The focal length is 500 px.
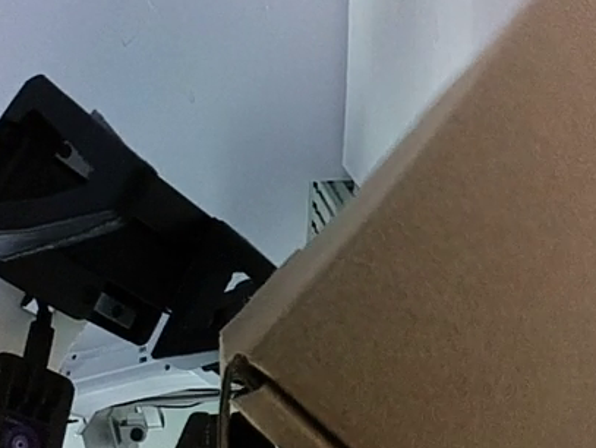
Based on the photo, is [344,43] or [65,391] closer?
[65,391]

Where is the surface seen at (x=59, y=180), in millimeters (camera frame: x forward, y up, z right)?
(151, 13, -78)

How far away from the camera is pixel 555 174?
0.246ft

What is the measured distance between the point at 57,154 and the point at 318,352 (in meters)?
0.116

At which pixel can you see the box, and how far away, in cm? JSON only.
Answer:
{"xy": [505, 264], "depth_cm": 7.5}

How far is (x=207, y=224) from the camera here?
21.1 cm

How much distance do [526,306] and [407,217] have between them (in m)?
0.024

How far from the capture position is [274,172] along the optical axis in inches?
22.71

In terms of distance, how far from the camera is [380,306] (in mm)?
78

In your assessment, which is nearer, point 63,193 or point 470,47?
point 63,193

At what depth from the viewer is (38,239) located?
5.06 inches

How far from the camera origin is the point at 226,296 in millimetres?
200

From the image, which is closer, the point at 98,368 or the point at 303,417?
the point at 303,417

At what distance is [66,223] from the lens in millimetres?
121

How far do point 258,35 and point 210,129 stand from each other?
11.5 centimetres

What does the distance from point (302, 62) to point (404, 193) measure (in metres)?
0.465

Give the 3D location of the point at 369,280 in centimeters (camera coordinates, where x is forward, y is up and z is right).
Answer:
(7.9, -0.9, 1.1)

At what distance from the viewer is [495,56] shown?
0.085 meters
